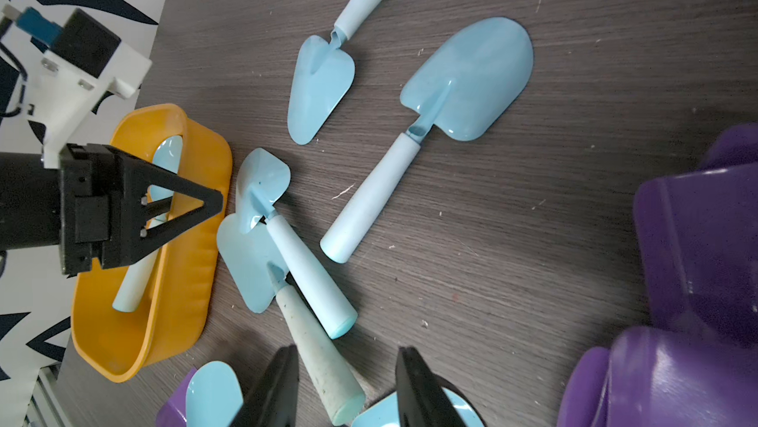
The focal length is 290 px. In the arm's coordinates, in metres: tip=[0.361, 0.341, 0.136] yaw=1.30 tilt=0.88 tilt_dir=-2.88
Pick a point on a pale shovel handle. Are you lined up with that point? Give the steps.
Pale shovel handle: pixel (320, 364)
Going straight down, the gripper lands at: (446, 319)
Gap right in the picture ≈ -0.078 m
Gap up in the picture ≈ -0.030 m
Picture right, in the arm's axes = (cos(yaw), sin(yaw)) = (cos(1.30), sin(1.30)) = (0.267, 0.964)
Picture up, in the arm's axes = (-sin(yaw), cos(yaw)) = (-0.964, 0.267)
Move = gap right × picture right + gap up × picture up = -0.078 × (0.267, 0.964) + (-0.030) × (-0.964, 0.267) = (0.008, -0.083) m
Goal = tip + move = (0.361, 0.341) + (0.008, -0.083) = (0.369, 0.258) m
Length of the move = √(0.008² + (-0.083)²) = 0.083 m
Lined up (within 0.02 m)? 0.083 ≥ 0.02, so no
